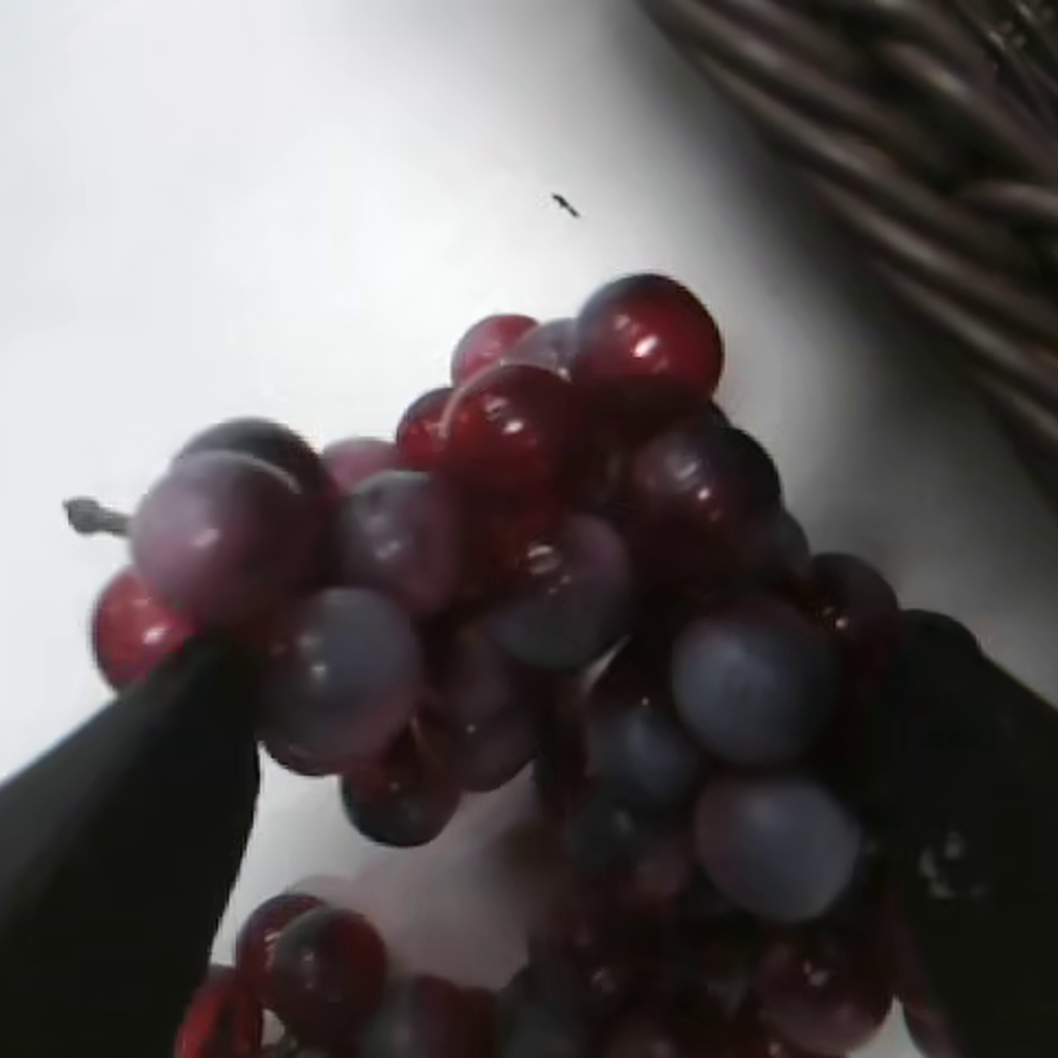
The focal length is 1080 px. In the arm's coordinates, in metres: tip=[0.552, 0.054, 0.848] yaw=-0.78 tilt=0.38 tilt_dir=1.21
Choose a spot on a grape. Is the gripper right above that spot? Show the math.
Grape: pixel (574, 510)
Going straight down, the gripper lands at: (577, 692)
Offset right in the picture ~ 0.001 m
Offset up in the picture ~ 0.022 m
Picture right, in the arm's axes = (cos(yaw), sin(yaw)) = (cos(-0.78), sin(-0.78)) = (0.711, -0.703)
Picture up, in the arm's axes = (-sin(yaw), cos(yaw)) = (0.703, 0.711)
Move = offset right * picture right + offset up * picture up = 0.001 * (0.711, -0.703) + 0.022 * (0.703, 0.711) = (0.016, 0.015) m
New position = tip + move = (0.552, 0.054) + (0.016, 0.015) = (0.568, 0.069) m
Length of the move = sqrt(0.016**2 + 0.015**2) = 0.022 m
Lined up (within 0.02 m)? 0.022 >= 0.02, so no
